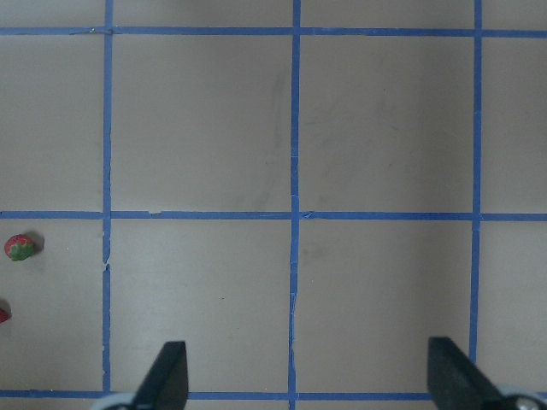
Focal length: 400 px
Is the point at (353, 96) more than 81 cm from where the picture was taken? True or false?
False
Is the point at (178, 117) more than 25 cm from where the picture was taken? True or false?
True
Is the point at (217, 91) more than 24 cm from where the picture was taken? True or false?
True
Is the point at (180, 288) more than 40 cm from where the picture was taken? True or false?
True
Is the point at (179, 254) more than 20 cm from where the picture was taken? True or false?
True
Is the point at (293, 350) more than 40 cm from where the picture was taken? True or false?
True
